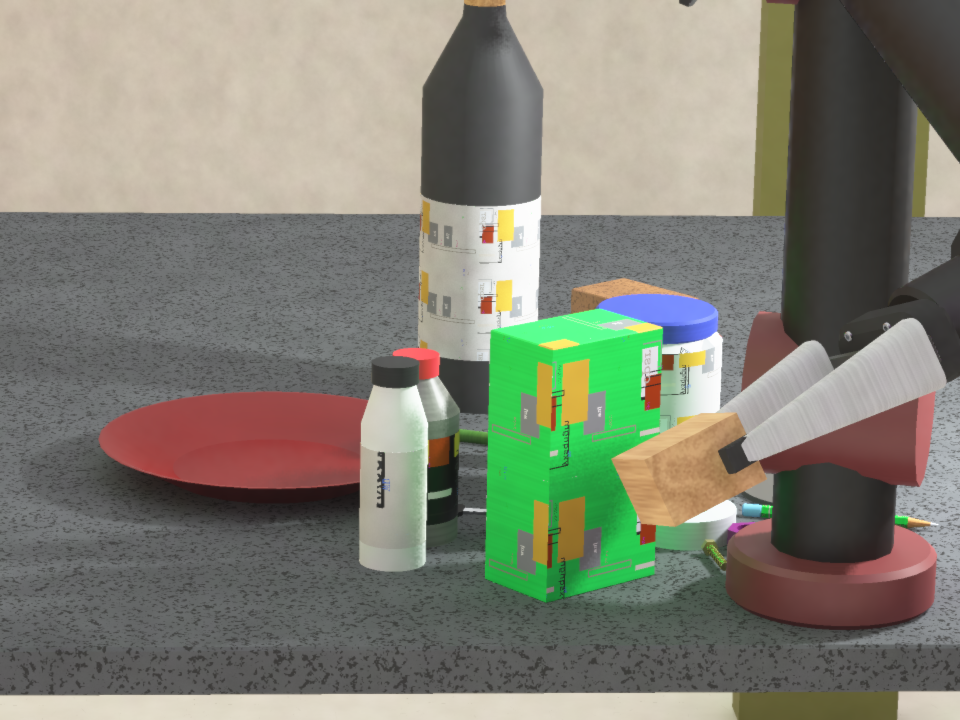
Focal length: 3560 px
Which has the larger distance to the camera, the point at x=602, y=202 or the bolt located at x=714, y=553?
The point at x=602, y=202, I'd say.

Roughly how far is the bolt located at x=714, y=553 from the bottle located at x=478, y=198 in the actual scene?
Roughly 0.40 m in a straight line.

What is the depth value of the bottle located at x=478, y=198?
I'd estimate 2.56 m.

For my depth test, please say which of the point at x=369, y=716 and the point at x=802, y=129 is the farther object.
The point at x=369, y=716 is the more distant one.

What's the camera depth reading for the point at x=436, y=311?
Roughly 2.59 m from the viewpoint.

Which one is more distant from the lens: the point at x=519, y=413 or the point at x=246, y=428?
It's the point at x=246, y=428.

